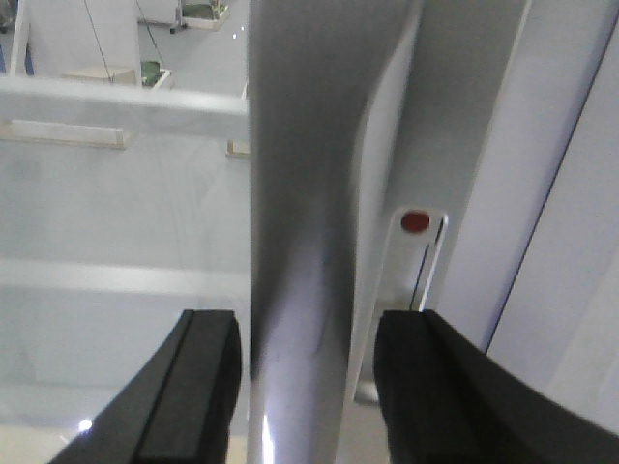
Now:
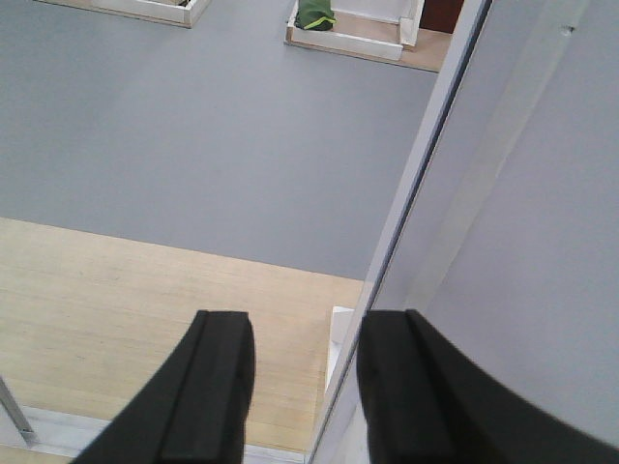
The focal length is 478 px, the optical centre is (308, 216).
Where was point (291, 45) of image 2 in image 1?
[233, 157]
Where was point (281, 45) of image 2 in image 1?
[224, 158]
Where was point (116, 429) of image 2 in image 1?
on the gripper
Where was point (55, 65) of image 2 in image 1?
out of view
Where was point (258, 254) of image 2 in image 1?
hidden
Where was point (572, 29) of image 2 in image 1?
out of view
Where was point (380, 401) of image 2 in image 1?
on the gripper
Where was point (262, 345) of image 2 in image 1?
out of view
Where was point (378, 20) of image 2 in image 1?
hidden
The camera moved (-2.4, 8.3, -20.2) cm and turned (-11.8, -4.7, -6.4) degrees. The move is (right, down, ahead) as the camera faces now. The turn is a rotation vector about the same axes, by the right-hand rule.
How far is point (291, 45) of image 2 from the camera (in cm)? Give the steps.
Same point in image 1: (233, 157)
Lens distortion: small
Corrected for the turn = (233, 157) rotated by (11.8, 4.7, 6.4) degrees = (283, 48)
Disparity in x = 283 - 291 = -8 px, too small to triangulate
Estimated depth: about 250.2 cm
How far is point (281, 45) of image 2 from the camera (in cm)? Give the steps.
Same point in image 1: (224, 158)
Lens distortion: small
Corrected for the turn = (224, 158) rotated by (11.8, 4.7, 6.4) degrees = (274, 48)
Disparity in x = 274 - 281 = -7 px, too small to triangulate
Estimated depth: about 248.7 cm
